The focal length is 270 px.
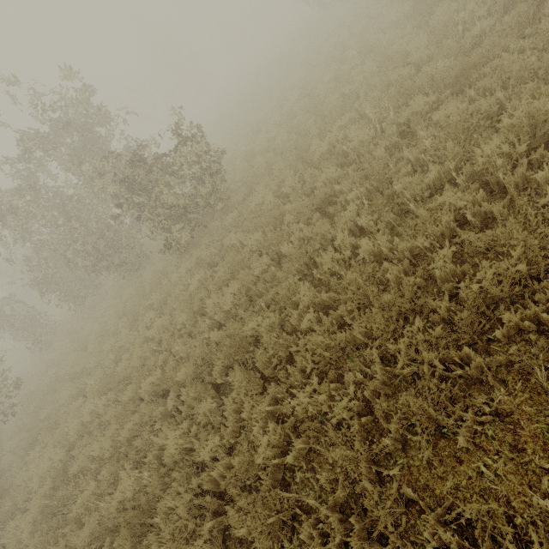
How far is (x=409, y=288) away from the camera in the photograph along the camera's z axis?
3533 millimetres

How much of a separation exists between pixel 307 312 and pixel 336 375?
1244 millimetres

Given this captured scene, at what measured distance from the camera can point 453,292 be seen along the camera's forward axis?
352 centimetres

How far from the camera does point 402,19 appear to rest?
30.9 ft

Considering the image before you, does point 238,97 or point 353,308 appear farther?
point 238,97

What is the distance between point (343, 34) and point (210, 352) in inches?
605

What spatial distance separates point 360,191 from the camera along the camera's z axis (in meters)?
5.68

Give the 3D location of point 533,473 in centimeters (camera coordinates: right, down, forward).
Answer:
(219, 169, 232)

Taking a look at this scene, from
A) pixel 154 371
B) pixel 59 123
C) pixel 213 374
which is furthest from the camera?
pixel 59 123

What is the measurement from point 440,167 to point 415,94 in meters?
2.31

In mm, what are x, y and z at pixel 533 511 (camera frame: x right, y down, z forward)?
(2006, 1840, 2129)

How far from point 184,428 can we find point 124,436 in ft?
5.83

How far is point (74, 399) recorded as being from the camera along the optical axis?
31.6ft

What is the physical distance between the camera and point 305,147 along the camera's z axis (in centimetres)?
838

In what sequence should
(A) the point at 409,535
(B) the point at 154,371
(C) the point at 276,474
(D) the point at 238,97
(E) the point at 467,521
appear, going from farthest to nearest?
(D) the point at 238,97, (B) the point at 154,371, (C) the point at 276,474, (A) the point at 409,535, (E) the point at 467,521

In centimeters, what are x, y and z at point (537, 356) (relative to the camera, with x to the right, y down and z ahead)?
(260, 81, 271)

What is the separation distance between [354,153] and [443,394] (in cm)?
570

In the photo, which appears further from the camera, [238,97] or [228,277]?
[238,97]

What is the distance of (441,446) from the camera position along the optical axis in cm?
280

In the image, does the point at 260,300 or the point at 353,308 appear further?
the point at 260,300

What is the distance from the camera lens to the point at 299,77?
1387 centimetres
